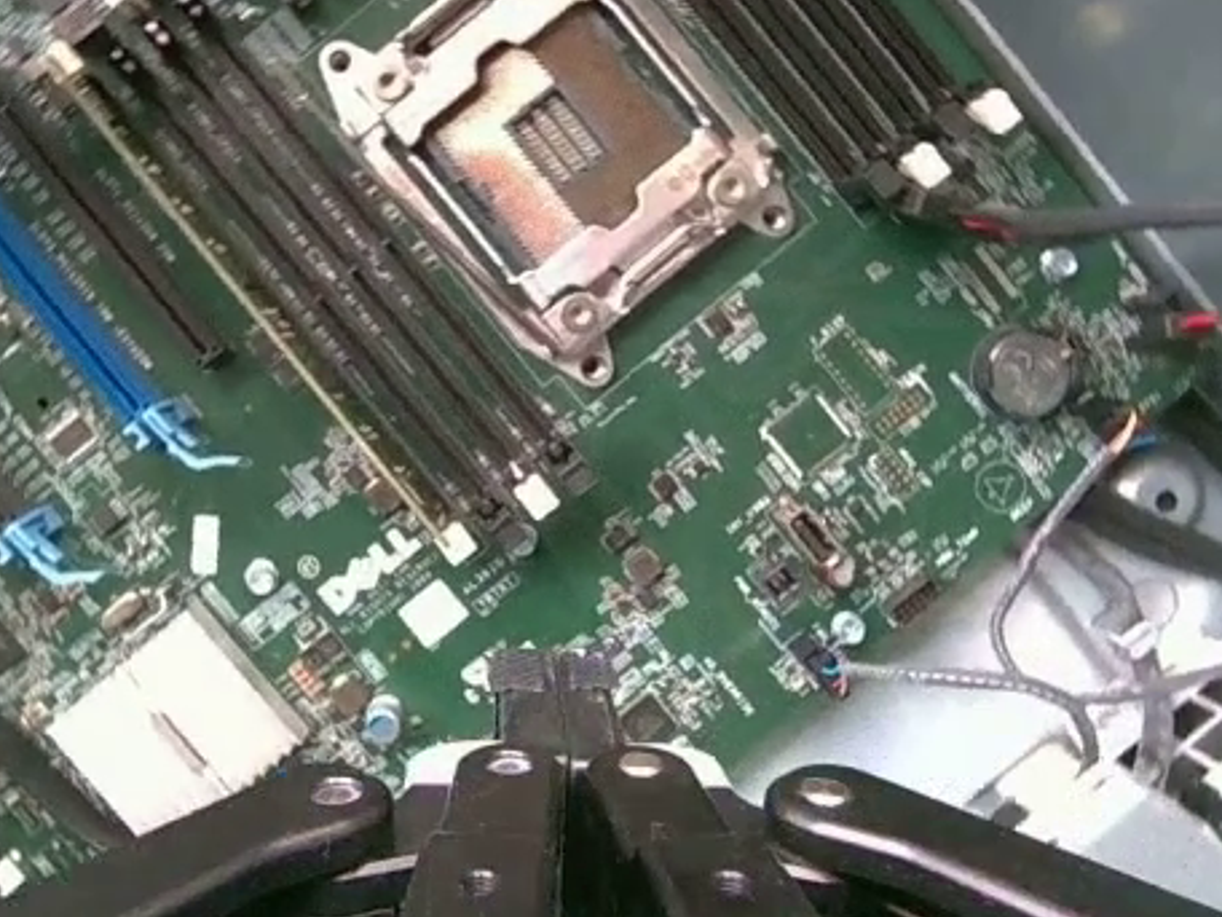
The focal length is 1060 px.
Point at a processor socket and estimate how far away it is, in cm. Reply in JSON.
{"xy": [550, 132], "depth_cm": 25.2}
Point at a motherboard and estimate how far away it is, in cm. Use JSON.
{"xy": [336, 239], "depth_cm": 25.0}
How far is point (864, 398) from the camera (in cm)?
25.6
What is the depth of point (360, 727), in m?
0.256
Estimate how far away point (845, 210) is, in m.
0.256
